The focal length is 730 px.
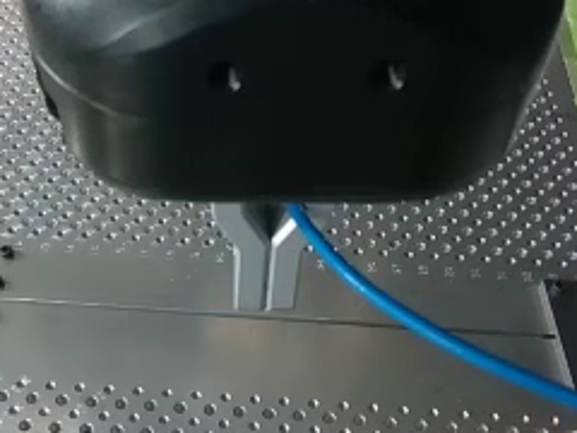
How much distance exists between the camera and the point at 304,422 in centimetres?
48.1

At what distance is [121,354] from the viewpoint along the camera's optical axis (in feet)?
1.65

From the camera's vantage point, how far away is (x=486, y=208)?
640mm

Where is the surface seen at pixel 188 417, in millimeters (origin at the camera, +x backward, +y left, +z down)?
(-474, 66, 133)

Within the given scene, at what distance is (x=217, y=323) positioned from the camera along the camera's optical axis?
52.9cm

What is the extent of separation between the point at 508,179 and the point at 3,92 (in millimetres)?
474

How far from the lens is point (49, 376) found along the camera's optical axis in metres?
0.48

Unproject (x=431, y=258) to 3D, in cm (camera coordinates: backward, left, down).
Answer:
(-59.5, -11.3, 3.4)

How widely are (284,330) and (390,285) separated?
95 millimetres

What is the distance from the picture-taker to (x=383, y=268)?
0.58 meters

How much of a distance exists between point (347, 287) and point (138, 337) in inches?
6.49

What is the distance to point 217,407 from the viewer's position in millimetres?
481

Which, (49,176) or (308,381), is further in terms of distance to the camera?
(49,176)

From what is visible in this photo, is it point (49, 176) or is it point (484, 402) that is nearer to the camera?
point (484, 402)

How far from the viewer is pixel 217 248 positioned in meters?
0.58

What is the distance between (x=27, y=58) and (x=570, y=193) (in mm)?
529

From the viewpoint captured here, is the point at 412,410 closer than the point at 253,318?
Yes

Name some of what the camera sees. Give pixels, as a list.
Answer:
- cable (465, 347)
